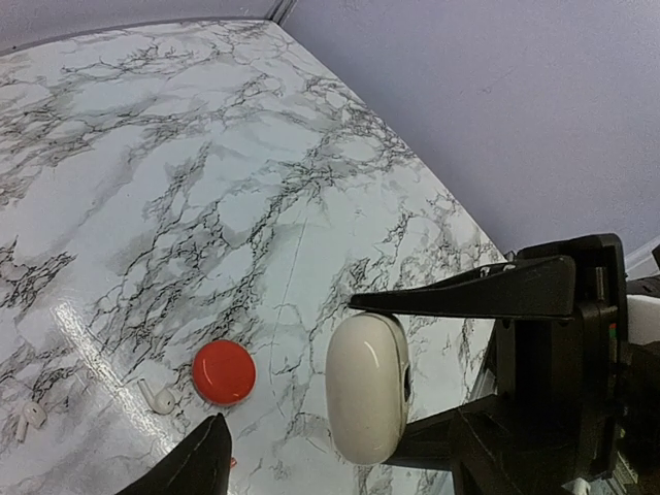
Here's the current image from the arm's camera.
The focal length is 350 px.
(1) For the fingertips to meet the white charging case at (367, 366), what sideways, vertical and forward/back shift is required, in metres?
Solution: 0.008 m to the right / 0.014 m up / 0.016 m forward
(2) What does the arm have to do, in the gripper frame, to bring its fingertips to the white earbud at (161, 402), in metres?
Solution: 0.123 m to the left / 0.093 m down / 0.083 m forward
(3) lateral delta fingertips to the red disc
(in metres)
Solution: 0.085 m to the left
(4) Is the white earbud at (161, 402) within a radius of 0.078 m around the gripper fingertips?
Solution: No
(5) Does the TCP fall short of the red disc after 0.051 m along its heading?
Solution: Yes
